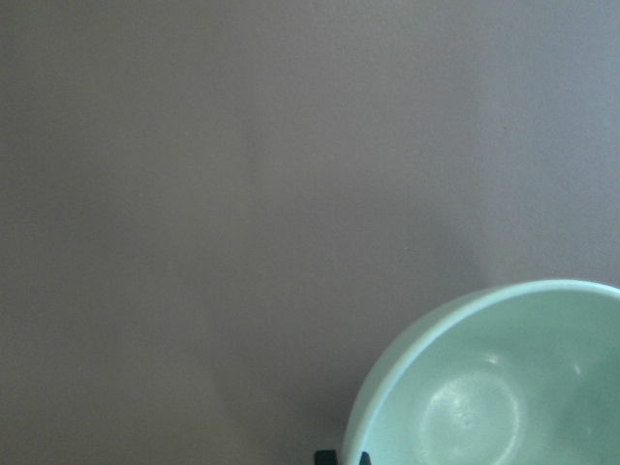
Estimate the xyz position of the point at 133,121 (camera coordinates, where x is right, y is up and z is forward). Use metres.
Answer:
(-0.078, 0.050, 0.200)

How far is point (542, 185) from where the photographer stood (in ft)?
0.759

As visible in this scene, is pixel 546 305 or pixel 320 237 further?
pixel 320 237

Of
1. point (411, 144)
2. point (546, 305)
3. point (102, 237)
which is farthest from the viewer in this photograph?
point (411, 144)

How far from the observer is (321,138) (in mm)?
213

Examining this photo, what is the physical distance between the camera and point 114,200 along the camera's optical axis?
198 millimetres

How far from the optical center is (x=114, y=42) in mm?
198

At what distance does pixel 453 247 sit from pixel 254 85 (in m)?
0.124

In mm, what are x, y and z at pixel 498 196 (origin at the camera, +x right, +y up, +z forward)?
(95, 20, 227)

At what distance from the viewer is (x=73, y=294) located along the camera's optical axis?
0.641 ft

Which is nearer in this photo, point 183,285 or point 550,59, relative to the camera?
point 183,285

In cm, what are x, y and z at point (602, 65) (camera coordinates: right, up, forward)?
(15.4, 9.0, 23.6)

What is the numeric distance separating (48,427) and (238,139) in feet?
0.494

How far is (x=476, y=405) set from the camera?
192 millimetres

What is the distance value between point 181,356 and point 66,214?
0.080m

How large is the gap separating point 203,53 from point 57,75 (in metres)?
0.063

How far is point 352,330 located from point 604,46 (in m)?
0.200

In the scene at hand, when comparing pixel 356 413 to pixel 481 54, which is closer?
pixel 356 413

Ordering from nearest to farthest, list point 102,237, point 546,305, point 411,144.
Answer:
point 546,305, point 102,237, point 411,144

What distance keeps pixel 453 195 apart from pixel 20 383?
21.4 cm

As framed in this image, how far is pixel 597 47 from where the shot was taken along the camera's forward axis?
0.236 metres

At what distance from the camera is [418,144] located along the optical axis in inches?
8.69

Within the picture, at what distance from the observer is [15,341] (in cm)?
19.2
